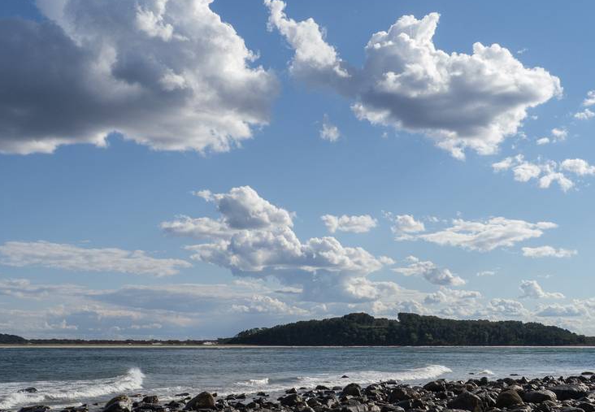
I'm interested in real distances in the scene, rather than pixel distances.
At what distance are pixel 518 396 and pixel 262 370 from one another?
33.1 meters

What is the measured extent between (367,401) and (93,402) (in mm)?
10902

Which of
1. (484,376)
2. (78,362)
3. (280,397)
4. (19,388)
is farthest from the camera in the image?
(78,362)

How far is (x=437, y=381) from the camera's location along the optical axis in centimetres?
3267

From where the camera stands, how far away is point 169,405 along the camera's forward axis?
24.6m

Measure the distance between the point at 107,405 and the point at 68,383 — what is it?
16.3 metres

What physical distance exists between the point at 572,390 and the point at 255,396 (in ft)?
41.1

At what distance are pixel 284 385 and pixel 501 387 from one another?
11420 mm

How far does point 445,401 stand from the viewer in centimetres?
2360

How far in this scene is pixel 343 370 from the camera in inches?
2183

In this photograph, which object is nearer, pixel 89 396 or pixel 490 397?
pixel 490 397

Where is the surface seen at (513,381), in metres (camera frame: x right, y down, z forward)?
(11.59, 9.47, 36.81)

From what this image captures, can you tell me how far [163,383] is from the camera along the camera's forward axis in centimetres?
3703

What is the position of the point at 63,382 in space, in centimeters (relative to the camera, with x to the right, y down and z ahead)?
(-1334, 1011, 3914)

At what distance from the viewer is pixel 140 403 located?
25269mm

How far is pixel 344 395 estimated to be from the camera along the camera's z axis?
28.4m

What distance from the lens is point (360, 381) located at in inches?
1633

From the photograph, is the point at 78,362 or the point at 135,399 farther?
the point at 78,362

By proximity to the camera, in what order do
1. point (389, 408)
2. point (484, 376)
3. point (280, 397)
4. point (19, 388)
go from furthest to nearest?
point (484, 376), point (19, 388), point (280, 397), point (389, 408)

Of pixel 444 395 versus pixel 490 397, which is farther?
pixel 444 395

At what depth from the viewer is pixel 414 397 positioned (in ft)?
83.0

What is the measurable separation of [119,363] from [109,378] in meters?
24.6

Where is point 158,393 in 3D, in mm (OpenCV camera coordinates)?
(-6161, 8332, 30290)
